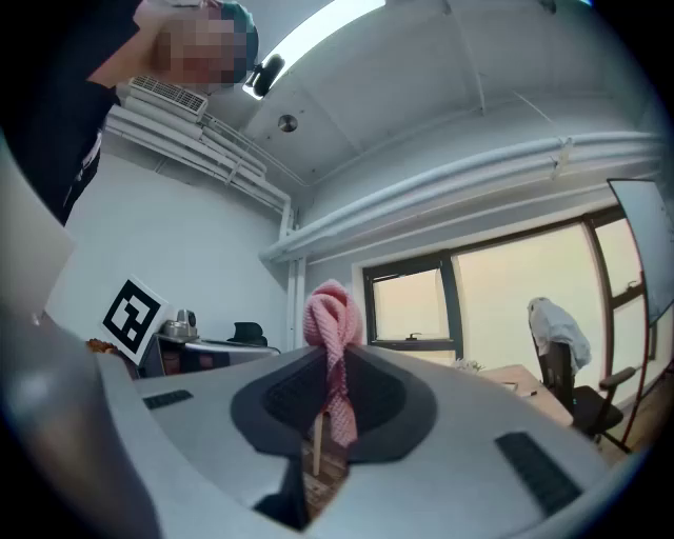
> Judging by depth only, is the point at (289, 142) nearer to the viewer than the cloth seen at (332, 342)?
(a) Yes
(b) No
(b)
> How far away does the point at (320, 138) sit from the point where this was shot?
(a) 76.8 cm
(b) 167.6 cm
(b)
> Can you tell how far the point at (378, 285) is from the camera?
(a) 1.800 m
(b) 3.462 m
(a)
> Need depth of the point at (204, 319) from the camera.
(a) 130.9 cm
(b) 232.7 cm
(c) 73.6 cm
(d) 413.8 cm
(a)
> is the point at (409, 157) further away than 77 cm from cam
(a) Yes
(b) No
(a)
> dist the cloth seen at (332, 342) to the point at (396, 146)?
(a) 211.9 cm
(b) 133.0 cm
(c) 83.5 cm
(a)
